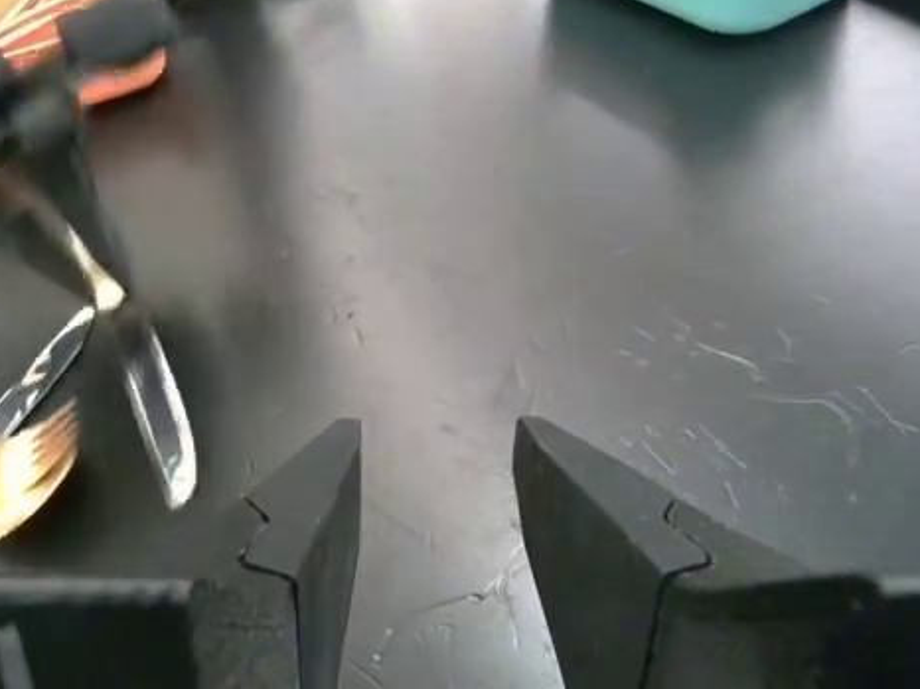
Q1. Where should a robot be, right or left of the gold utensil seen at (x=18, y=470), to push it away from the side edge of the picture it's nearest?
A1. left

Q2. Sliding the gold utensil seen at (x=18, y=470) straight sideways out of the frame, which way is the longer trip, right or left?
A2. right

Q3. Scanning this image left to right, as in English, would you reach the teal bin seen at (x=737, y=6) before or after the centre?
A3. after

